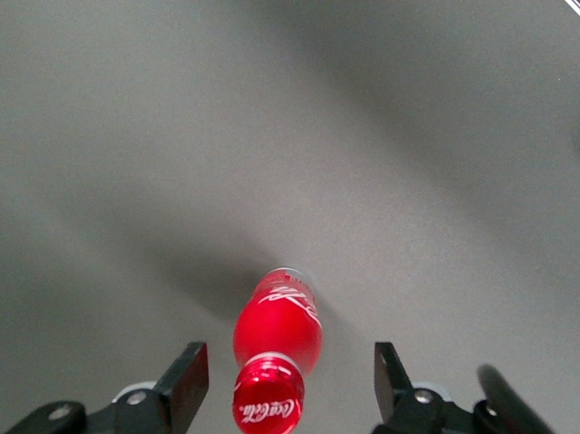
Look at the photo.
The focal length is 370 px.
Prompt: Is the fingertip distance to the bottle near (274, 360) shorter than 1 in? (Y/N)
Response: Y

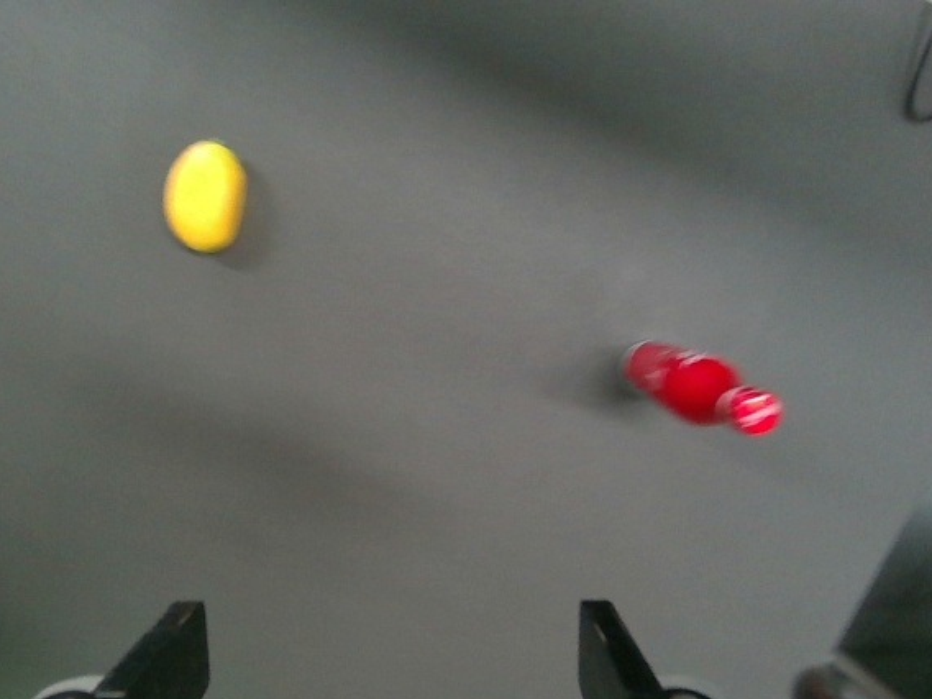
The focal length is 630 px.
Prompt: Is the fingertip distance to the bottle near (698, 386) shorter than 30 in? (Y/N)
Response: Y

